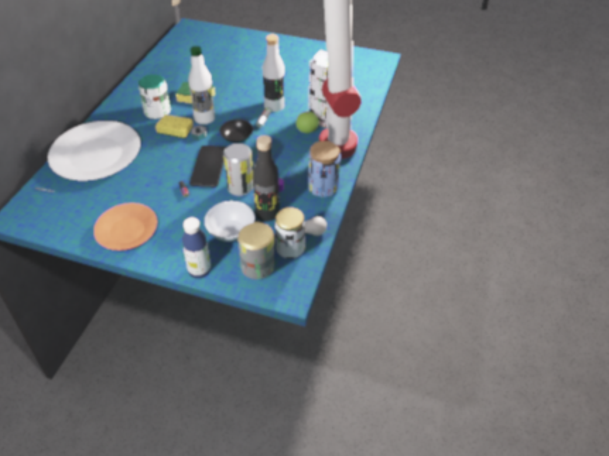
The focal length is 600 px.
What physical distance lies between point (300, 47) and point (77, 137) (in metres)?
0.787

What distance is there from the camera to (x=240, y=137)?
1.636m

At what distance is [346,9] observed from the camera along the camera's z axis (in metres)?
1.271

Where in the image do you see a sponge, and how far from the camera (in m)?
[174, 126], 1.628 m

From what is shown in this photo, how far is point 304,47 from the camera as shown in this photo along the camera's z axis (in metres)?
1.956

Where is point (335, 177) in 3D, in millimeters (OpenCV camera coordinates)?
(76, -124, 1450)

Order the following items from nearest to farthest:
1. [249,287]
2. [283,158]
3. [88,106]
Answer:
1. [249,287]
2. [283,158]
3. [88,106]

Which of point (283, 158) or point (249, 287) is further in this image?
point (283, 158)

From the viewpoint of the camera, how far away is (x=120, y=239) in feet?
4.569

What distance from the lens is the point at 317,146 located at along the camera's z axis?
1428 mm

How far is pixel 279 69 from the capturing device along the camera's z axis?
1.619 metres

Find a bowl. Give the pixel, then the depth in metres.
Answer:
(236, 130), 1.656 metres

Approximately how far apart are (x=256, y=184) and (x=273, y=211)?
0.093 m

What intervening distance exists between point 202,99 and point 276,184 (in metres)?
0.421

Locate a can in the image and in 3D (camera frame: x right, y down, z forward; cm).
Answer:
(154,96), at (-41.9, -36.6, 163.3)

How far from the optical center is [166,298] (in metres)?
2.169

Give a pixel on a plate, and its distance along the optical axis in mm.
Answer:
[93,150], 1596 mm

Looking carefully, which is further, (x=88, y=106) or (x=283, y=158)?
(x=88, y=106)

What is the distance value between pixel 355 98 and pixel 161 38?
3.093ft

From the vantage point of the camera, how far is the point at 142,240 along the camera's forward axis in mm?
1374

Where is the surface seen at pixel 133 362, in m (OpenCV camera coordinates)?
(-0.557, 0.433, 2.008)
